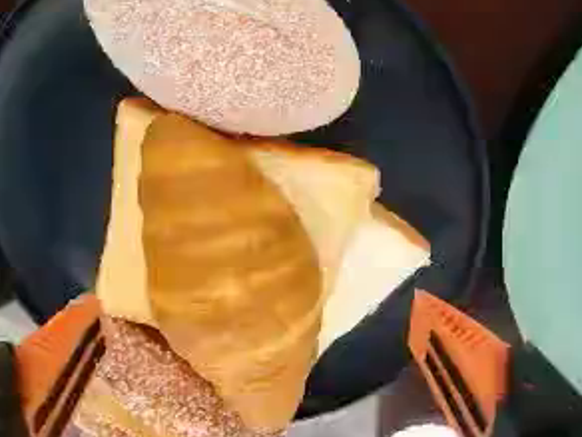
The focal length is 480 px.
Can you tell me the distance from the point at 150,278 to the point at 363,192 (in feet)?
0.30

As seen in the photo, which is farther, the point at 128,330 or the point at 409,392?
the point at 409,392

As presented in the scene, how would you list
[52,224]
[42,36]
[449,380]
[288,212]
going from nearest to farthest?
[449,380] → [288,212] → [42,36] → [52,224]

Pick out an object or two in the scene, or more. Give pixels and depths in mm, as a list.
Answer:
- oval roll [224, 26]: 155 mm
- golden croissant [232, 248]: 166 mm
- black plate [44, 154]: 236 mm
- sesame-covered bread [160, 424]: 219 mm

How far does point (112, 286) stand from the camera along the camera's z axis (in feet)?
0.74

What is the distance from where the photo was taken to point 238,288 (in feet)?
0.55

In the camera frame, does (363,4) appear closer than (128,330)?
Yes

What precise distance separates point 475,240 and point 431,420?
121 millimetres

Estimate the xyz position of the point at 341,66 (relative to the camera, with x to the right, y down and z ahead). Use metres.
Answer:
(0.018, -0.056, 0.177)

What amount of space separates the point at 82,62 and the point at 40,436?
162 mm

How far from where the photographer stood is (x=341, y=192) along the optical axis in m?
0.19

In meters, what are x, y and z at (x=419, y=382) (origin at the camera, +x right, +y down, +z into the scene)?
(0.071, 0.091, 0.271)

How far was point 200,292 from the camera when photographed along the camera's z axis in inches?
6.58

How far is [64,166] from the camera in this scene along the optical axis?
0.24 meters

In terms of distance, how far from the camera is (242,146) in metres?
0.18

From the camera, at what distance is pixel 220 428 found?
221mm

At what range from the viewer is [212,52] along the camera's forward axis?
15.7cm

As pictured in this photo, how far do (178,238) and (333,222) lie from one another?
6.5 cm
